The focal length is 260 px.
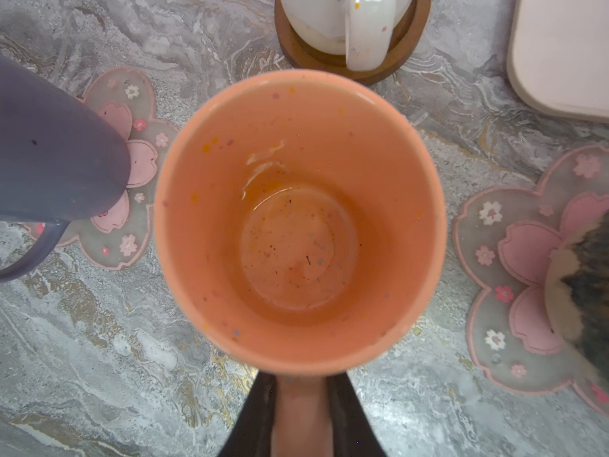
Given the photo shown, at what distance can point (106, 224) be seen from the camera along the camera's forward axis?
0.205 meters

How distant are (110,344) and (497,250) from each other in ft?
0.940

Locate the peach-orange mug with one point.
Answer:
[298,221]

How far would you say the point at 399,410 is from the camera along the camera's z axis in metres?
0.171

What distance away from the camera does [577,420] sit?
0.519 ft

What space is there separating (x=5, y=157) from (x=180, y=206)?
116 mm

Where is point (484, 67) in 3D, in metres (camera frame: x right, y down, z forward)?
(0.124, -0.104, 0.176)

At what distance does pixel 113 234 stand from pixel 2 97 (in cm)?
10.5

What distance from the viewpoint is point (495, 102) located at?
6.85 inches

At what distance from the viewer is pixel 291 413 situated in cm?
6.8

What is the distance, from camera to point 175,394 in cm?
19.1

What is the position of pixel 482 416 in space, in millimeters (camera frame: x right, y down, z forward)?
(112, 110, 165)

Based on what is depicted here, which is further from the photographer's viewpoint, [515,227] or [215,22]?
[215,22]

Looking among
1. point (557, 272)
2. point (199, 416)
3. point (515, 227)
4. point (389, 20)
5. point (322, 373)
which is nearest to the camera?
point (322, 373)

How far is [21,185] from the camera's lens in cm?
13.6

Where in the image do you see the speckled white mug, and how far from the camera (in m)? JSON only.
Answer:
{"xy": [350, 27], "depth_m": 0.102}

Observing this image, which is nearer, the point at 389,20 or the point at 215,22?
the point at 389,20

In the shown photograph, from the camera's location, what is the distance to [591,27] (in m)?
0.166

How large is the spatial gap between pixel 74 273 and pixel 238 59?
21.0 centimetres
